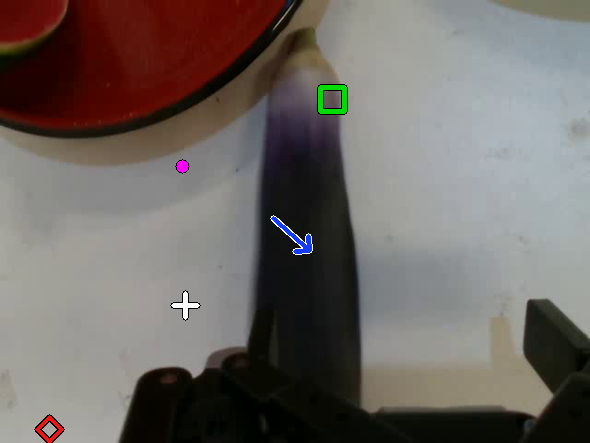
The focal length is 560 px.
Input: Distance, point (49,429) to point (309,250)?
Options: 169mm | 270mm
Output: 169mm
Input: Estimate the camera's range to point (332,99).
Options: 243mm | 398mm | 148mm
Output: 243mm
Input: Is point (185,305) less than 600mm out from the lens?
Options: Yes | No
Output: Yes
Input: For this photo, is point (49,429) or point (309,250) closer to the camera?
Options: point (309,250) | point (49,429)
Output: point (309,250)
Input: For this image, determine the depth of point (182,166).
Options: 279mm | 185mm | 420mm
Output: 279mm
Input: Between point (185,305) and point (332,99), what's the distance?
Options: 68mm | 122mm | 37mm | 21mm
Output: 122mm
